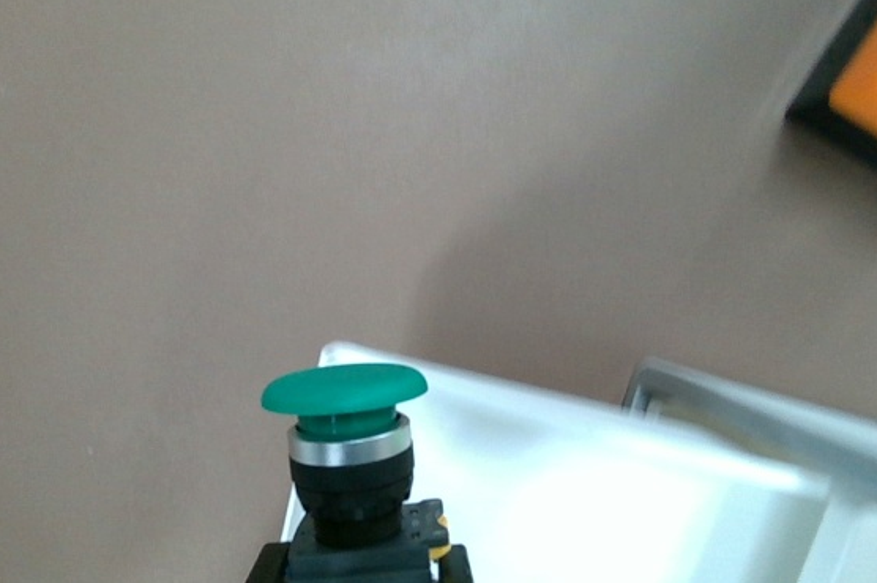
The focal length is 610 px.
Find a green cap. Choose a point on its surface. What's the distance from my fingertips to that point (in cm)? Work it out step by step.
Where the fingertips would meet: pixel (364, 574), depth ≈ 16.4 cm
Green cap: pixel (343, 404), depth ≈ 13.8 cm
Forward = object depth - fingertip depth = 13.8 - 16.4 = -2.6 cm
Right of the fingertips ≈ -0.3 cm
Down from the fingertips ≈ -4.8 cm
Distance = sqrt(forward^2 + right^2 + down^2) = sqrt((-2.6)^2 + (-0.3)^2 + (-4.8)^2) = 5.5 cm
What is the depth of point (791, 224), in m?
0.30
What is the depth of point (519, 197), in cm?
30.6
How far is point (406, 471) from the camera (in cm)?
14.5
